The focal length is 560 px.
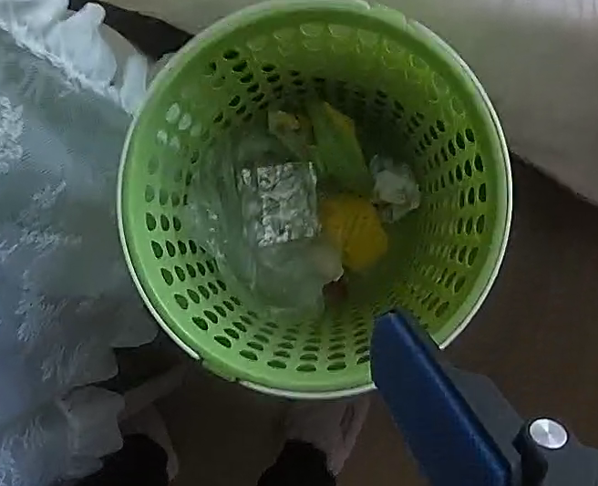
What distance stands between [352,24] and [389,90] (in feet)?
0.324

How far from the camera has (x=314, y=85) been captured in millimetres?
508

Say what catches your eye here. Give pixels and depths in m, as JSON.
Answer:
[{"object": "green perforated wastebasket", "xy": [458, 140], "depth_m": 0.415}]

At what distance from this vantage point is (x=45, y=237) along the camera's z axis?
0.393 m

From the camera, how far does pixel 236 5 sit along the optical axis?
43.4cm

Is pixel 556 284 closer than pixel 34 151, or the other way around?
pixel 34 151

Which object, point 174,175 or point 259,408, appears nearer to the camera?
point 174,175

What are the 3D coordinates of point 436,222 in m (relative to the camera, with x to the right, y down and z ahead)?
(0.129, -0.016, 0.517)

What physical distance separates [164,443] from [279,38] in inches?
29.39

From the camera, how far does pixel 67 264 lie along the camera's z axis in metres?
0.437

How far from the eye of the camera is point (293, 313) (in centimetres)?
55.0

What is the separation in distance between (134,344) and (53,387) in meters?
0.150

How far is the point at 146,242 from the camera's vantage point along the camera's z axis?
38.7 centimetres

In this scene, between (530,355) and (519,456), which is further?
(530,355)

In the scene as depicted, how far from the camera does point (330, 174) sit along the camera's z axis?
559mm

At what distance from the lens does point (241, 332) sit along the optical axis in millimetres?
434

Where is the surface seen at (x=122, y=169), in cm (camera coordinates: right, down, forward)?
(-12.2, -5.1, 37.4)

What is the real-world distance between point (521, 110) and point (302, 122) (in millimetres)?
211
